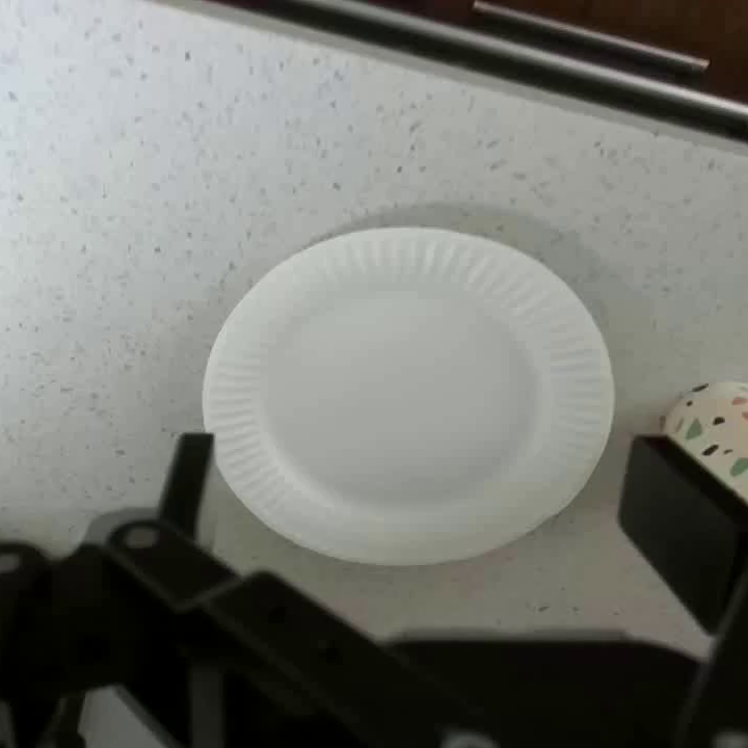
Measured across, the white paper plate comes to 213 mm.
The straight-line distance between the white paper plate near column 408, row 382 and the paper cup near column 727, row 424 is 152 mm.
In this image, the depth of the paper cup near column 727, row 424 is roughly 363 mm.
The camera is separated from the white paper plate by 408 mm.
